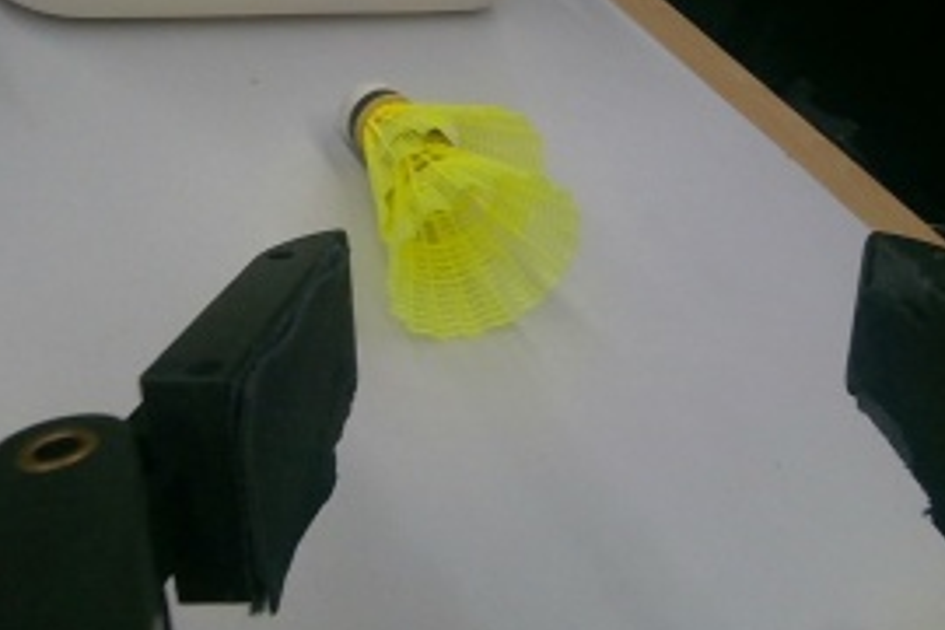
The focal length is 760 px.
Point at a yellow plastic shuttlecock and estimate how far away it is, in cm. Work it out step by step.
Pixel: (481, 222)
Edges: (443, 104), (501, 324)
Size in pixels = sqrt((501 - 443)^2 + (324 - 104)^2) = 228 px
True size ≈ 7.7 cm
Depth = focal length * true size / size in pixels = 760 * 7.7 / 228 = 25.7 cm
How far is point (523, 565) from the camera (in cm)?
20.5
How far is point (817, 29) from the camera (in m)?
1.502
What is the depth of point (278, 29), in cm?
33.1
